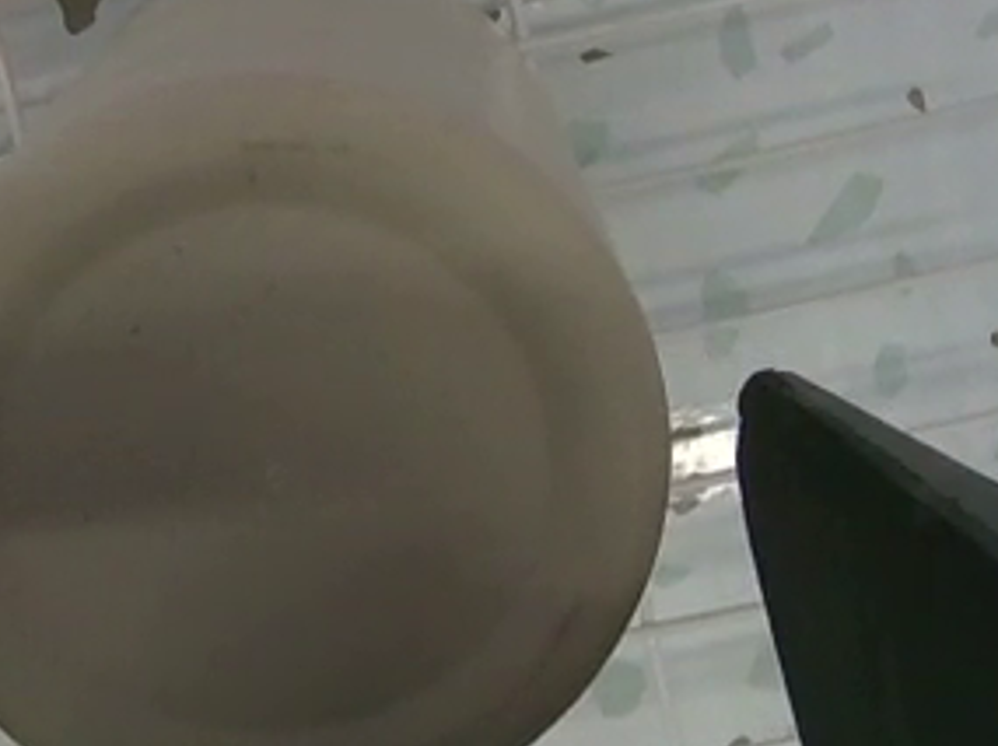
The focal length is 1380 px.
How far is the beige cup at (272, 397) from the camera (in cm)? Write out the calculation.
Physical span ≈ 5.9 cm
Edges: (10, 166), (591, 678)
Span in the image = √((591 - 10)² + (678 - 166)²) = 774 px
Distance from the camera = focal length × physical span / span in the image = 1380 × 5.9 / 774 = 10.5 cm
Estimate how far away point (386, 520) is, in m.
0.10
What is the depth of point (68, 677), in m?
0.11
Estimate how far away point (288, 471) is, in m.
0.10
